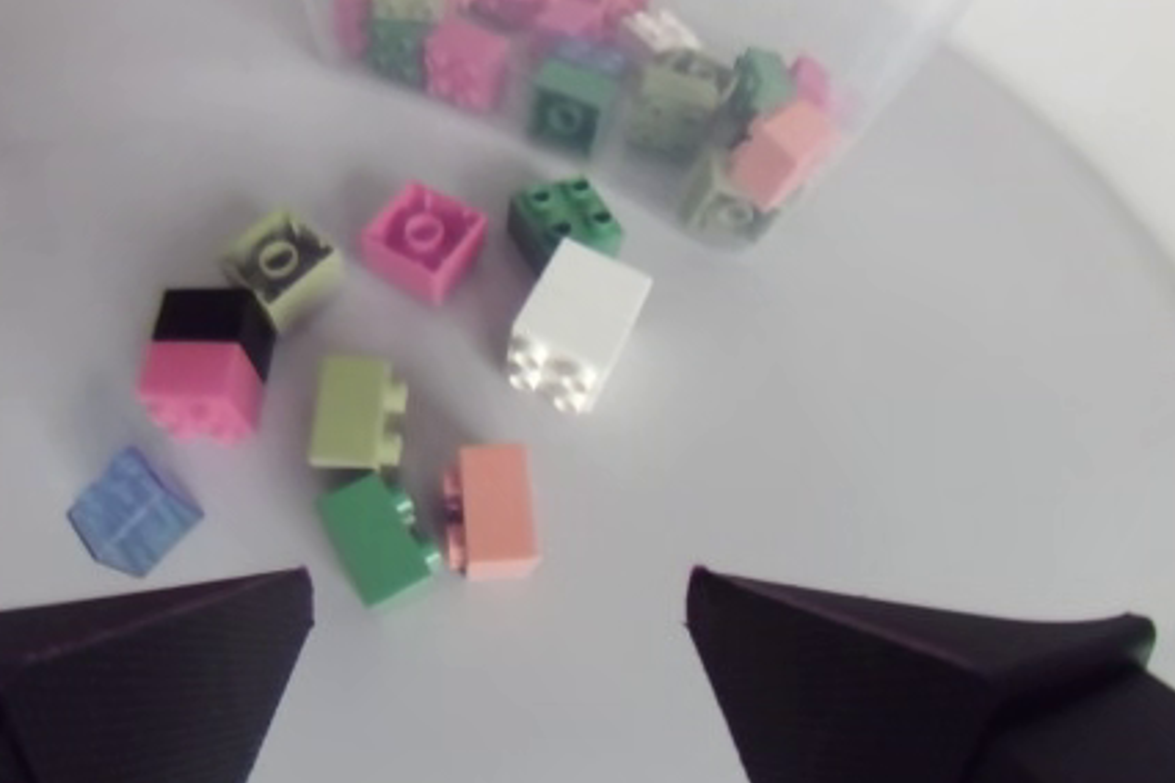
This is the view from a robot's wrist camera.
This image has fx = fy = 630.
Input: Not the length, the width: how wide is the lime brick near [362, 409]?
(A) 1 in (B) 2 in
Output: (A) 1 in
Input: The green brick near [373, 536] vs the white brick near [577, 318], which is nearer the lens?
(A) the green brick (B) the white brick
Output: (A) the green brick
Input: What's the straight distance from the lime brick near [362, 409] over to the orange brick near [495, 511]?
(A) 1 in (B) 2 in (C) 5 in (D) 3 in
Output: (B) 2 in
